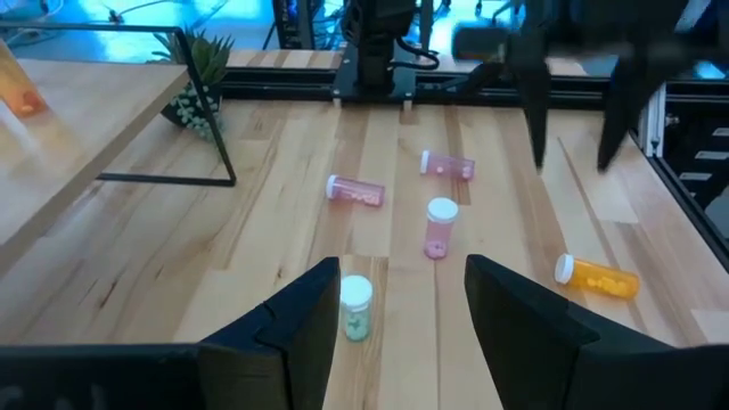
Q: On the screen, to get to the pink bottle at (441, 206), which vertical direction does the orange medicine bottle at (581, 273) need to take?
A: up
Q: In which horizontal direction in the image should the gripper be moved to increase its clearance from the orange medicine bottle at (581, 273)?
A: left
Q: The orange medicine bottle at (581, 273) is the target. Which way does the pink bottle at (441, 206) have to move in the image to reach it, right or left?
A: right
